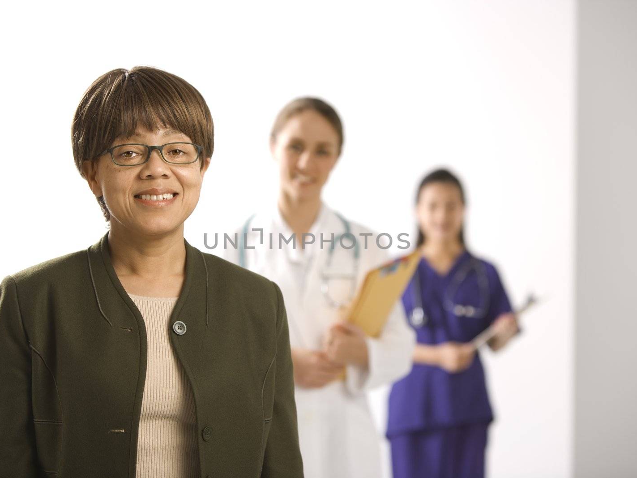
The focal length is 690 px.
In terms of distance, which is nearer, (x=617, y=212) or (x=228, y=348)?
(x=228, y=348)

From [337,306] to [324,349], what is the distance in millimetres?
151

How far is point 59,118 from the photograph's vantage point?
2.67 meters

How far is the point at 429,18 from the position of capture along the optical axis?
2.84 m

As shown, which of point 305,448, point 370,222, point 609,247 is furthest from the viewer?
point 609,247

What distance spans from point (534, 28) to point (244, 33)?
121 centimetres

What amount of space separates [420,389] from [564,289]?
810 mm

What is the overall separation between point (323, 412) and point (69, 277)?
1.42m

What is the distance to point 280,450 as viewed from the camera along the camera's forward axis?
1.18 m

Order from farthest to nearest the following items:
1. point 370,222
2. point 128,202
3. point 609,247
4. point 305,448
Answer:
point 609,247 > point 370,222 > point 305,448 > point 128,202

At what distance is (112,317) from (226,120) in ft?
5.49

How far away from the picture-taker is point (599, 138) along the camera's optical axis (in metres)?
3.15

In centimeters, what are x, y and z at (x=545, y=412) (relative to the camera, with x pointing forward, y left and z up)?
(290, -94, -72)

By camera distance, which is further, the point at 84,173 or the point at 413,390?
the point at 413,390

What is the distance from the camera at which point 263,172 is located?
8.36ft

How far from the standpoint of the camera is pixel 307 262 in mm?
2340

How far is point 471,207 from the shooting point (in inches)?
112

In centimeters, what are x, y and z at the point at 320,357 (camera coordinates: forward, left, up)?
(229, -1, -39)

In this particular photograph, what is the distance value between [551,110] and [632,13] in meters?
0.70

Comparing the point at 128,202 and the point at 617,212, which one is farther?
the point at 617,212

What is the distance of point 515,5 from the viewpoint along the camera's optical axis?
2897 millimetres

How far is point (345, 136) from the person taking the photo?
2694mm

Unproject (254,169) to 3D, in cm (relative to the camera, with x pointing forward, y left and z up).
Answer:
(256, 24, 26)
